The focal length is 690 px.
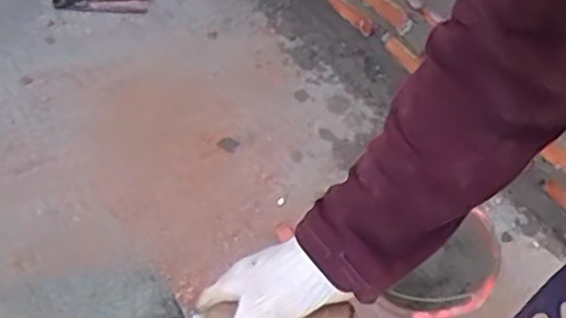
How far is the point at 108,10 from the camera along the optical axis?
163.2 centimetres

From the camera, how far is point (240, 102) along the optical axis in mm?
1506

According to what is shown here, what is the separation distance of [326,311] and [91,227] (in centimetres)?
89.9

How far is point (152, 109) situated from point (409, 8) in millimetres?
578

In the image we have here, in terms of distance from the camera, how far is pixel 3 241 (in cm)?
127.4

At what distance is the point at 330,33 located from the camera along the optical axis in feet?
5.34

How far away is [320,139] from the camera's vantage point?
4.843 feet

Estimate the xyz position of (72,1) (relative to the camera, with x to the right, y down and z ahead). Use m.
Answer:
(-0.502, -0.376, 1.640)

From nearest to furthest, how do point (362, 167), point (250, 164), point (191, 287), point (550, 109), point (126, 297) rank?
point (550, 109), point (362, 167), point (126, 297), point (191, 287), point (250, 164)

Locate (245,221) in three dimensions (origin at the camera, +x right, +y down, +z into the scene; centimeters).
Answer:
(-7.3, 12.1, 133.5)

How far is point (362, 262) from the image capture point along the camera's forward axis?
48.6cm

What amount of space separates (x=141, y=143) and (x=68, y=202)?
0.19m

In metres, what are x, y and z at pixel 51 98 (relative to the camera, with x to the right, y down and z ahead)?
(-0.498, -0.131, 1.483)

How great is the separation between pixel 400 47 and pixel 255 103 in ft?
1.09

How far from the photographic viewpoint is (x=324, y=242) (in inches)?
19.63

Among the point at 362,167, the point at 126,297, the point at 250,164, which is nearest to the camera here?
the point at 362,167

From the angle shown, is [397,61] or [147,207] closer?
[147,207]

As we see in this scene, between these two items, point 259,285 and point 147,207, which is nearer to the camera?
point 259,285

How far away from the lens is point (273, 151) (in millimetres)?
1443

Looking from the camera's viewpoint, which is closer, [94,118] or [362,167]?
[362,167]

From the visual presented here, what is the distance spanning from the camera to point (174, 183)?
1.39 metres

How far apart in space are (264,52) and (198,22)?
18.1 cm

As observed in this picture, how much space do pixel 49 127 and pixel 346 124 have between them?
623mm
